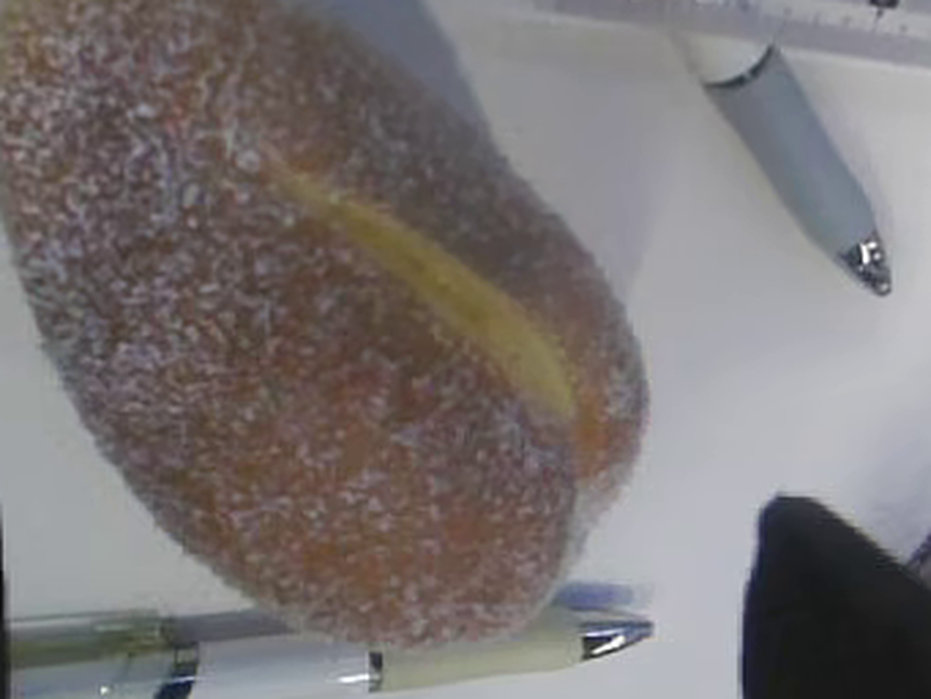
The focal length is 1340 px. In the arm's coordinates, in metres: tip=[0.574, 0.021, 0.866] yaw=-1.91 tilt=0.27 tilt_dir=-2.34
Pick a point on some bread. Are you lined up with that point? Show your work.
Bread: at (331, 339)
Where the gripper would land: (317, 429)
Offset right in the image ≈ 0.002 m
Offset up in the image ≈ 0.009 m
Image right, in the arm's axes = (cos(yaw), sin(yaw)) = (cos(-1.91), sin(-1.91)) = (-0.333, -0.943)
Image up, in the arm's axes = (-sin(yaw), cos(yaw)) = (0.943, -0.333)
Move = offset right × image right + offset up × image up = 0.002 × (-0.333, -0.943) + 0.009 × (0.943, -0.333) = (0.008, -0.005) m
Target = tip + move = (0.574, 0.021) + (0.008, -0.005) = (0.582, 0.016) m
Length of the move = √(0.008² + (-0.005)²) = 0.009 m
Lined up (within 0.02 m)? 0.009 < 0.02, so yes
